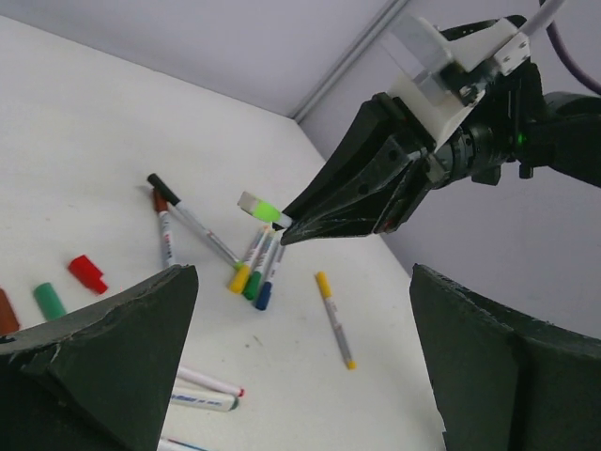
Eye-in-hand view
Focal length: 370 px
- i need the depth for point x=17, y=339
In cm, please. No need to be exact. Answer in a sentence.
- It's roughly 7 cm from the lens.
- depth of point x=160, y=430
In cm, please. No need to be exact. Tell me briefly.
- 11 cm.
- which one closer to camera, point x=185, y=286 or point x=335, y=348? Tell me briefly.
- Point x=185, y=286, it seems.
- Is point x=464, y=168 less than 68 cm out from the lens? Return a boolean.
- true
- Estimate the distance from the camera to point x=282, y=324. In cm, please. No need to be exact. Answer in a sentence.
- Its depth is about 42 cm.
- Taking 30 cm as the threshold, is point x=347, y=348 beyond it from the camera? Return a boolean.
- true
